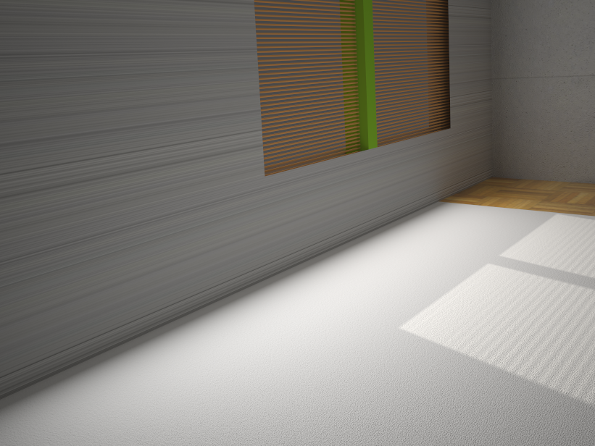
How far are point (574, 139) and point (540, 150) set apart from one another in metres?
0.36

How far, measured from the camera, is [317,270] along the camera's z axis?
4296 millimetres

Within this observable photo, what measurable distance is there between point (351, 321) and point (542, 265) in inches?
58.5

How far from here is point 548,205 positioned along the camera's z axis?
5.75 meters

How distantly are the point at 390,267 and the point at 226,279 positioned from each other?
1118mm

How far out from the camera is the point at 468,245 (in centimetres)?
467

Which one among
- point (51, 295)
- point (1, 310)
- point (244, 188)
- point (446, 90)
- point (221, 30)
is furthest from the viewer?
point (446, 90)

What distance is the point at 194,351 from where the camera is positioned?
10.4ft

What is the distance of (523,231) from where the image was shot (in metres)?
4.97

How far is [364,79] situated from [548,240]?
179 centimetres

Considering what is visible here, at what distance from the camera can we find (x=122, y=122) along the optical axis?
3128 millimetres

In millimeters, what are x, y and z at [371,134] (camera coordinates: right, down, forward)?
(583, -701, 5027)

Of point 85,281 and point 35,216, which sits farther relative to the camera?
point 85,281

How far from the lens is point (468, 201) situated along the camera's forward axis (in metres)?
6.05

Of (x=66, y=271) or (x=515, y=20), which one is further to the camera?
(x=515, y=20)

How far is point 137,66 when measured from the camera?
3158 millimetres

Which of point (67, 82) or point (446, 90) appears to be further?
point (446, 90)

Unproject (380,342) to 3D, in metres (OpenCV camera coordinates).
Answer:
(0.40, 0.57, 3.19)

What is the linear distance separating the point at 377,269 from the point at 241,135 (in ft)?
4.16

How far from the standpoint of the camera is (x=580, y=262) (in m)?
4.19

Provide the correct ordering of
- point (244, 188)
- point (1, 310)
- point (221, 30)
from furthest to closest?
point (244, 188) → point (221, 30) → point (1, 310)

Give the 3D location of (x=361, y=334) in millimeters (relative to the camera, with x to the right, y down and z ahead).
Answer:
(318, 552, 3285)

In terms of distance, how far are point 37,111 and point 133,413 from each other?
1349 mm
